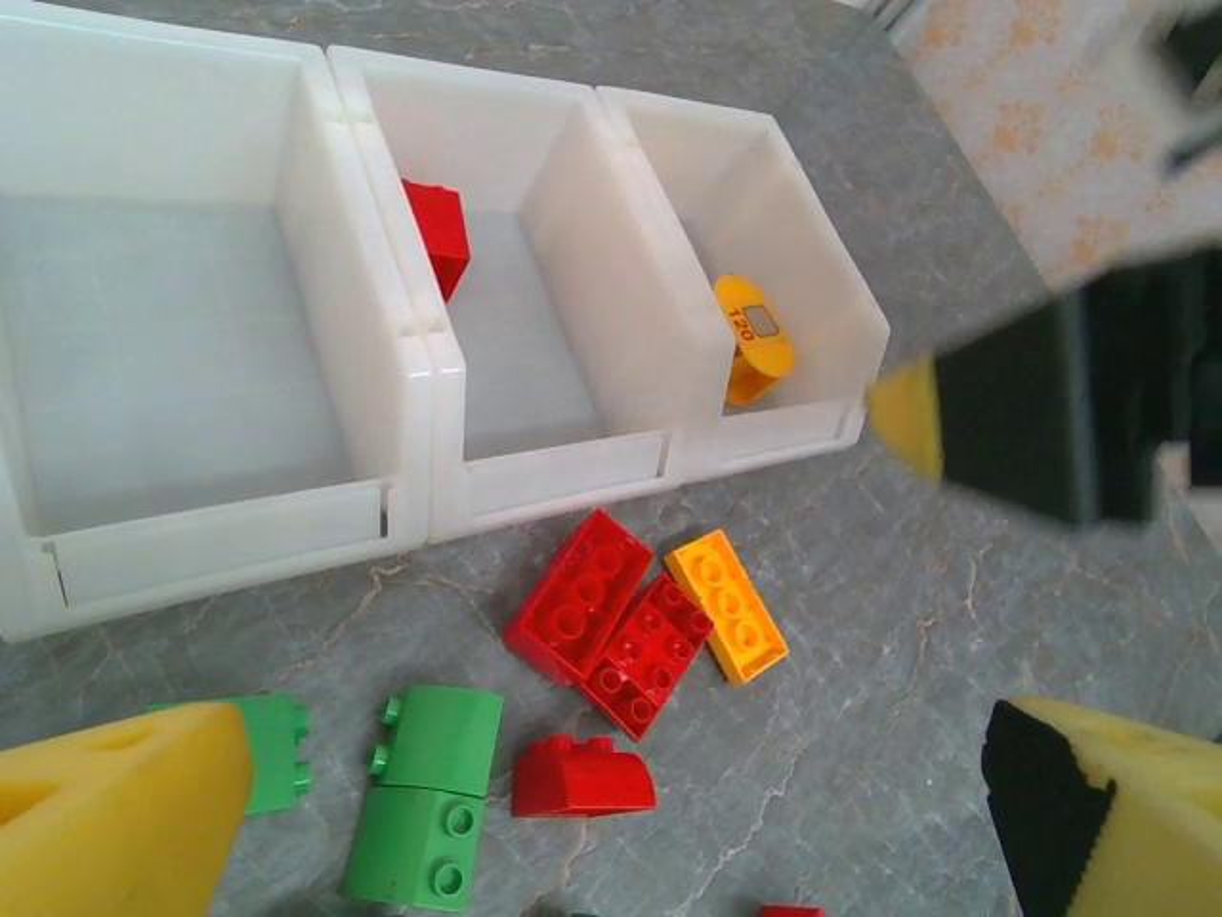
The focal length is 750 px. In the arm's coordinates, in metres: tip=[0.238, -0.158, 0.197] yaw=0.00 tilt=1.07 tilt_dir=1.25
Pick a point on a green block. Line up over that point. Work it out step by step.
Green block: pixel (430, 793)
Where the gripper would land: (323, 834)
Offset right in the picture ≈ 0.025 m
Offset up in the picture ≈ 0.011 m
Picture right, in the arm's axes = (cos(yaw), sin(yaw)) = (cos(0.00), sin(0.00)) = (1.000, 0.000)
Picture up, in the arm's axes = (-sin(yaw), cos(yaw)) = (0.000, 1.000)
Move = offset right × picture right + offset up × picture up = 0.025 × (1.000, 0.000) + 0.011 × (0.000, 1.000) = (0.025, 0.011) m
Goal = tip + move = (0.238, -0.158) + (0.025, 0.011) = (0.263, -0.147) m
Distance to move = √(0.025² + 0.011²) = 0.027 m
Lined up to begin with (within 0.02 m)? 0.027 ≥ 0.02, so no
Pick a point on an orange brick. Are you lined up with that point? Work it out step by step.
Orange brick: pixel (726, 606)
Where the gripper would land: (323, 834)
Offset right in the picture ≈ 0.156 m
Offset up in the picture ≈ 0.097 m
Picture right, in the arm's axes = (cos(yaw), sin(yaw)) = (cos(0.00), sin(0.00)) = (1.000, 0.000)
Picture up, in the arm's axes = (-sin(yaw), cos(yaw)) = (0.000, 1.000)
Move = offset right × picture right + offset up × picture up = 0.156 × (1.000, 0.000) + 0.097 × (0.000, 1.000) = (0.156, 0.097) m
Goal = tip + move = (0.238, -0.158) + (0.156, 0.097) = (0.394, -0.061) m
Distance to move = √(0.156² + 0.097²) = 0.184 m
Lined up (within 0.02 m)? 0.184 ≥ 0.02, so no
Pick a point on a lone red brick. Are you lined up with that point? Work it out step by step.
Lone red brick: pixel (440, 230)
Where the gripper would land: (323, 834)
Offset right in the picture ≈ -0.001 m
Offset up in the picture ≈ 0.230 m
Picture right, in the arm's axes = (cos(yaw), sin(yaw)) = (cos(0.00), sin(0.00)) = (1.000, 0.000)
Picture up, in the arm's axes = (-sin(yaw), cos(yaw)) = (0.000, 1.000)
Move = offset right × picture right + offset up × picture up = -0.001 × (1.000, 0.000) + 0.230 × (0.000, 1.000) = (-0.001, 0.230) m
Goal = tip + move = (0.238, -0.158) + (-0.001, 0.230) = (0.237, 0.072) m
Distance to move = √((-0.001)² + 0.230²) = 0.230 m
Lined up (within 0.02 m)? 0.230 ≥ 0.02, so no
